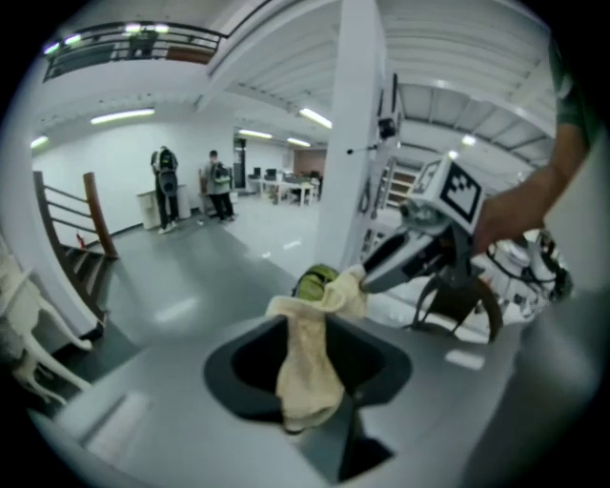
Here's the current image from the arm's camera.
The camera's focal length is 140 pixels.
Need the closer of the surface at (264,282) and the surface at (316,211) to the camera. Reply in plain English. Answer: The nearer one is the surface at (264,282).
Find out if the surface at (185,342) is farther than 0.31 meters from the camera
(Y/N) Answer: Y
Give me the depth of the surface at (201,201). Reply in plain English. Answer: Maybe 3.06 meters.
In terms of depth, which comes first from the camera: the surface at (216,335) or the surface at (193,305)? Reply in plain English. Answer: The surface at (216,335) is closest.
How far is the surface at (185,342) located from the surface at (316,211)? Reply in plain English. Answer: roughly 4.55 meters
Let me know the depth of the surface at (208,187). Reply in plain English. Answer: Close to 2.60 meters.
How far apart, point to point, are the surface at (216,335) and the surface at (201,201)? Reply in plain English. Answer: It comes to 3.49 meters.
